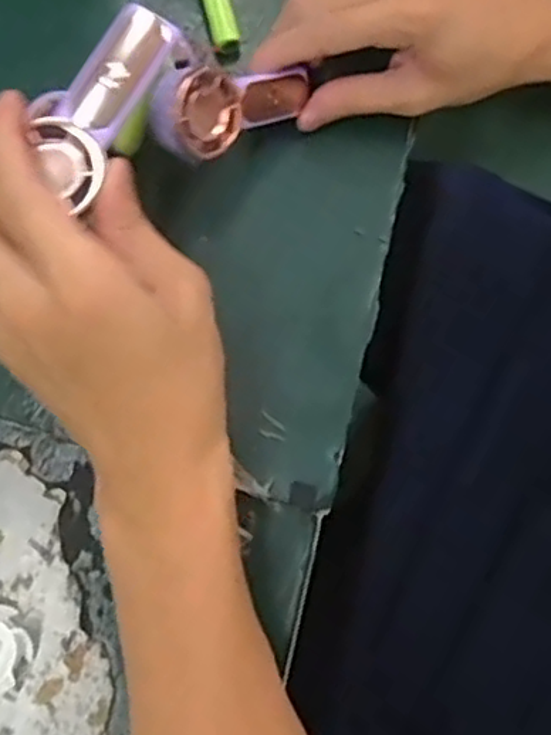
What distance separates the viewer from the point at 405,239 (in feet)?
1.90

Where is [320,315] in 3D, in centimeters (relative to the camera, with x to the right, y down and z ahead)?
(2.1, -2.6, 39.2)

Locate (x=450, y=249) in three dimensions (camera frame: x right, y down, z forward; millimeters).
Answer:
(122, -85, 575)

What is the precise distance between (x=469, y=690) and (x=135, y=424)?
35.4 centimetres

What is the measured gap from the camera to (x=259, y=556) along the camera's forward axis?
368 millimetres

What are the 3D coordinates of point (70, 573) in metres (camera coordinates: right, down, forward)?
(-0.089, 0.087, 0.364)

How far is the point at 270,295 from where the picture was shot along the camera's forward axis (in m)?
0.39

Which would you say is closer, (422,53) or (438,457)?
(422,53)

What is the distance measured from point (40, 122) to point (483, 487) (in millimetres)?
412

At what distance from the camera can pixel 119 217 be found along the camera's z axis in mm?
290

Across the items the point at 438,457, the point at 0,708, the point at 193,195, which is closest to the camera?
the point at 0,708

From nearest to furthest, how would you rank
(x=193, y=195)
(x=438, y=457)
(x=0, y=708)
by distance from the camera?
1. (x=0, y=708)
2. (x=193, y=195)
3. (x=438, y=457)

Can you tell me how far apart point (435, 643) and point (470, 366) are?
178 mm

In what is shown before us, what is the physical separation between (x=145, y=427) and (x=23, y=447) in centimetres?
11.0

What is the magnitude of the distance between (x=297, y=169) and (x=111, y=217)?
0.447 ft

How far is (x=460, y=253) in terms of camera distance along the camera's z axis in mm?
574

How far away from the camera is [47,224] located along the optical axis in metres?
0.26

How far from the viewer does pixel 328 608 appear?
22.10 inches

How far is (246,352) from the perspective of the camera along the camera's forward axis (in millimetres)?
385

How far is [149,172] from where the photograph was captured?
15.02 inches

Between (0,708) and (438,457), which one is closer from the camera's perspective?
(0,708)

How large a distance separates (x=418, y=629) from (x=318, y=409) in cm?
24.0

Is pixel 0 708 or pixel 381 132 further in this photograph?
pixel 381 132
